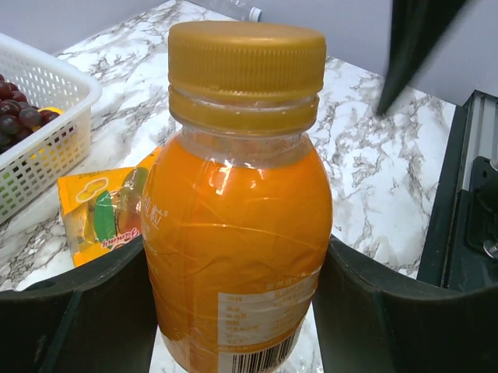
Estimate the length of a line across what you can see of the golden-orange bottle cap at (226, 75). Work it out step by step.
Physical span ~ 3.6 cm
Edges: (168, 72), (322, 81)
Apparent span = sqrt((322 - 168)**2 + (81 - 72)**2) = 154 px
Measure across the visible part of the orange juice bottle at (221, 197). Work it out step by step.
Physical span ~ 5.6 cm
Edges: (142, 197), (331, 197)
Apparent span = 331 - 142 = 189 px
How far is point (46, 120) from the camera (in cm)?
33.4
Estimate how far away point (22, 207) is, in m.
0.370
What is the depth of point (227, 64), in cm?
6.1
